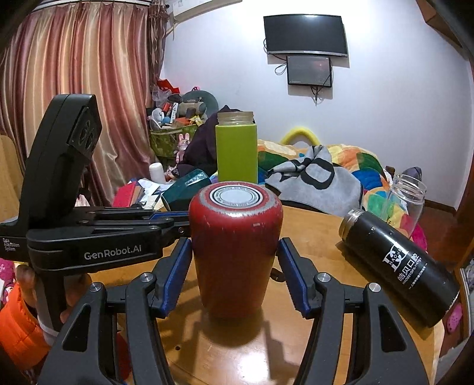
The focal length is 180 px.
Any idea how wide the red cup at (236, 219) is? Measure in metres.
Looks like 0.053 metres.
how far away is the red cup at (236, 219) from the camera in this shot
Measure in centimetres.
That's 9.5 centimetres.
